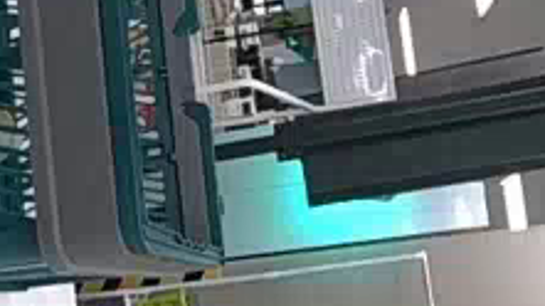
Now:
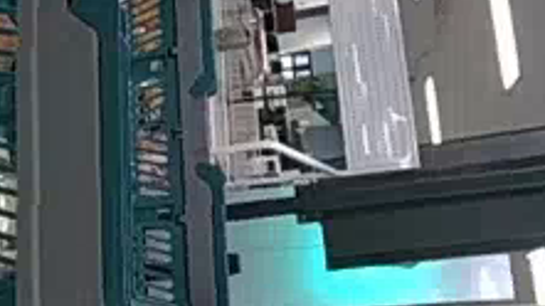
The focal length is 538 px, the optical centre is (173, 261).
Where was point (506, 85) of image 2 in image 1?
[480, 11]
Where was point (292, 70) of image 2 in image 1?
[264, 6]
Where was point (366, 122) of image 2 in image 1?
[342, 56]
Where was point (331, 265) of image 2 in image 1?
[312, 201]
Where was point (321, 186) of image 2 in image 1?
[300, 122]
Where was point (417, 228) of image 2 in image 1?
[395, 160]
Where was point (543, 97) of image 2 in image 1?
[516, 23]
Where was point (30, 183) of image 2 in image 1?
[42, 121]
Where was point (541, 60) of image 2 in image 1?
out of view
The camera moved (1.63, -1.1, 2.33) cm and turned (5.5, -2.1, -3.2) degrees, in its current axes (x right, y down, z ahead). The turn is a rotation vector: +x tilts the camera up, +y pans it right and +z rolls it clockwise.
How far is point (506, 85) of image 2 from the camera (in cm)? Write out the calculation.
Match in image 1: (480, 11)
Lens distortion: small
Without the rotation = (480, 11) rotated by (-5.5, 2.1, 3.2) degrees = (506, 84)
Parallax in y = 84 - 85 = -1 px, too small to triangulate
Estimated depth ~ 403.0 cm
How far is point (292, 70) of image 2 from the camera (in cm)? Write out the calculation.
Match in image 1: (264, 6)
Lens distortion: small
Without the rotation = (264, 6) rotated by (-5.5, 2.1, 3.2) degrees = (293, 71)
Parallax in x = 293 - 292 = 1 px, too small to triangulate
Estimated depth ~ 792.0 cm
